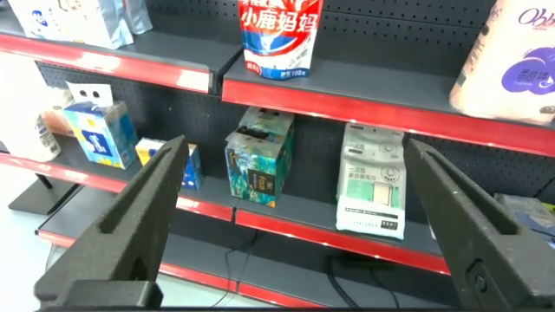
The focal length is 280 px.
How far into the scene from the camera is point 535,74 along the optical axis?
16.01 inches

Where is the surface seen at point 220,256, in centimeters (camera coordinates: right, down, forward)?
(-20.1, 33.8, 102.2)

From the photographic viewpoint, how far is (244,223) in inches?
30.46

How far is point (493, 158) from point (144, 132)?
1122mm

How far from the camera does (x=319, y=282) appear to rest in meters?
0.99

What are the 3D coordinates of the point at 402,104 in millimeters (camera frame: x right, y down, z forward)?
(213, -98, 477)

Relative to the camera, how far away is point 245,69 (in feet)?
1.79

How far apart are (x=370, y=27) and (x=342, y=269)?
2.612ft

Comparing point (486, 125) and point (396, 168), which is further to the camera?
point (396, 168)

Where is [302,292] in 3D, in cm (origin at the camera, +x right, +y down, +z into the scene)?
(8.6, 43.7, 95.7)

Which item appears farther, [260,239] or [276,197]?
[260,239]

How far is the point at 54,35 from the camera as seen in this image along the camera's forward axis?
0.56 m

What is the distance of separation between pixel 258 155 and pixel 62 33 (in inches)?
18.19

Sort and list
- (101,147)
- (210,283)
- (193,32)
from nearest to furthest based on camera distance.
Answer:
(193,32) < (101,147) < (210,283)

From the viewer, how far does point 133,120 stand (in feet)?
3.31

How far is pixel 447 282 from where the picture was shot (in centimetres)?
103.3

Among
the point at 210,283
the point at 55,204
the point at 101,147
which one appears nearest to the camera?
the point at 101,147

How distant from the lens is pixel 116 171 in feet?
2.74

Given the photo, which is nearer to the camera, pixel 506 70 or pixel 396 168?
pixel 506 70

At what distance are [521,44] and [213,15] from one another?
0.65m

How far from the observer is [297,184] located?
855mm

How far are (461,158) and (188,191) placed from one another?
80.6 cm

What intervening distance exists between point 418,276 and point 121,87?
4.058 feet
